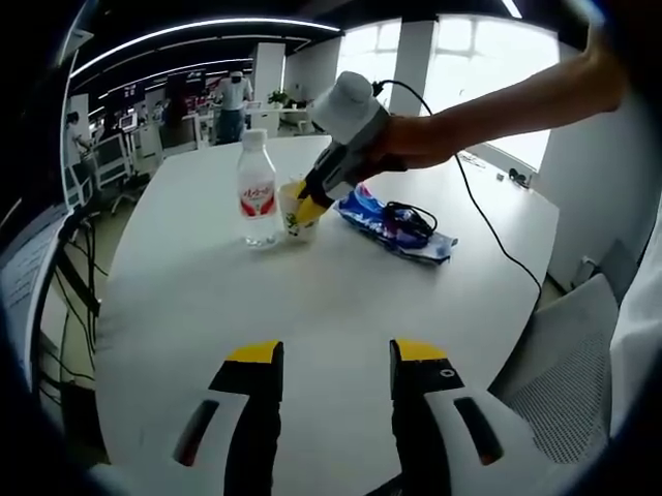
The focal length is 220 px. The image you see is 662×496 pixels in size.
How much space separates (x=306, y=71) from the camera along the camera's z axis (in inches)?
172.77

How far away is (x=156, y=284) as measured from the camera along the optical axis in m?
0.231

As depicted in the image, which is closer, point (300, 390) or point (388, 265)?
point (300, 390)

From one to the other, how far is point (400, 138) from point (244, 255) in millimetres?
261

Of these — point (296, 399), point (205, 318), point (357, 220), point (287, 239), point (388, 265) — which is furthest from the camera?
point (357, 220)

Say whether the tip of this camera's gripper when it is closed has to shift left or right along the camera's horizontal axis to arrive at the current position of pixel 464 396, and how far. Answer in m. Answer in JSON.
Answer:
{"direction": "right", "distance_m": 0.047}

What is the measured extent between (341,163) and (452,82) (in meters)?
2.970

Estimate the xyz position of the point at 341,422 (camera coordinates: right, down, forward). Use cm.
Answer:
(0.4, 15.6, 14.9)

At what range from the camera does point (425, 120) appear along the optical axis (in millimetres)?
196

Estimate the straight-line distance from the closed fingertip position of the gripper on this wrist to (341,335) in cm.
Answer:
11.1

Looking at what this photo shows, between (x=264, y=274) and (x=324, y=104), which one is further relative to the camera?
(x=264, y=274)

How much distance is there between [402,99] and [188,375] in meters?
3.484

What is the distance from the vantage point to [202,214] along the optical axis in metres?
0.380

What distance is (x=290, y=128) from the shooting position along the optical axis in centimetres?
366.0

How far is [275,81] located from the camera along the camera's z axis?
455.1cm

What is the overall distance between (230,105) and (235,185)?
93.22 inches

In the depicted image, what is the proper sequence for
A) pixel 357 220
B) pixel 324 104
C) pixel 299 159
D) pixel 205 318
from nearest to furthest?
pixel 324 104 → pixel 205 318 → pixel 357 220 → pixel 299 159

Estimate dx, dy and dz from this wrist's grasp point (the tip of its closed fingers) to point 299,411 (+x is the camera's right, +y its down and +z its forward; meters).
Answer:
(-0.031, 0.097, 0.029)

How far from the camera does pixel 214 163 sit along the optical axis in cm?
62.9

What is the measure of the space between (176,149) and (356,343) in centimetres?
222.5

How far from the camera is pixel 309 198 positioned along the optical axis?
0.275 meters

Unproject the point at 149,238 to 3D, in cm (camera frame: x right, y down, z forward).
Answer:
(-35.8, -1.7, 30.3)

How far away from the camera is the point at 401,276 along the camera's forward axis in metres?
0.308

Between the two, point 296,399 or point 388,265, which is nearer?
point 296,399

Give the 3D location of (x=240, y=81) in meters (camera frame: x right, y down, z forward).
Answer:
(-1.145, -1.969, 1.848)

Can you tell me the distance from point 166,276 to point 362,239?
12.73 inches

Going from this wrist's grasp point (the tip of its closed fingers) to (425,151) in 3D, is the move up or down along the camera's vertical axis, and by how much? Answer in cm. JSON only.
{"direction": "up", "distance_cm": 15.7}
